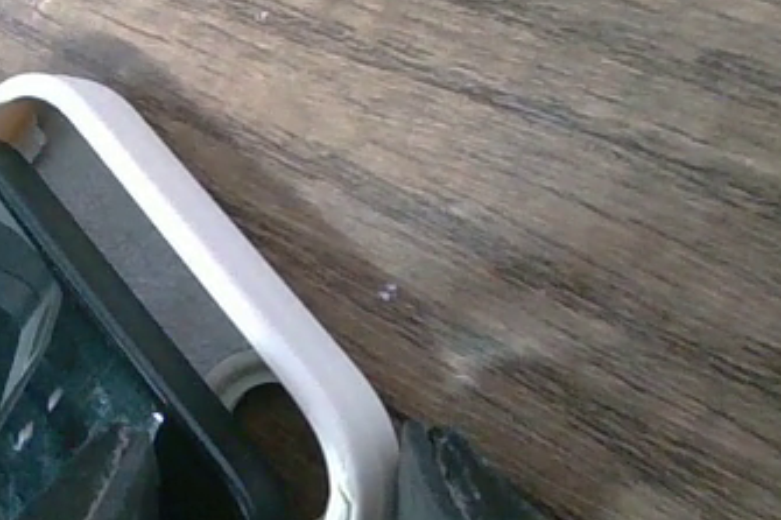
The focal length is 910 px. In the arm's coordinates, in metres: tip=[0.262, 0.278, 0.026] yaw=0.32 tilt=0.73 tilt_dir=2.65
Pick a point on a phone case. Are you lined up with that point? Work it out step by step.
Phone case: at (199, 211)
Where the gripper would land, going straight down: (276, 480)
Offset right in the image: about -0.012 m
Offset up in the image: about 0.028 m
Image right, in the arm's axes = (cos(yaw), sin(yaw)) = (cos(0.32), sin(0.32)) = (0.949, 0.315)
Image up, in the arm's axes = (-sin(yaw), cos(yaw)) = (-0.315, 0.949)
Move = offset right * image right + offset up * image up = -0.012 * (0.949, 0.315) + 0.028 * (-0.315, 0.949) = (-0.020, 0.023) m
Target = tip + move = (0.262, 0.278) + (-0.020, 0.023) = (0.242, 0.301) m
Distance to move = sqrt((-0.020)^2 + 0.023^2) = 0.030 m
Lined up (within 0.02 m)? 0.030 >= 0.02, so no
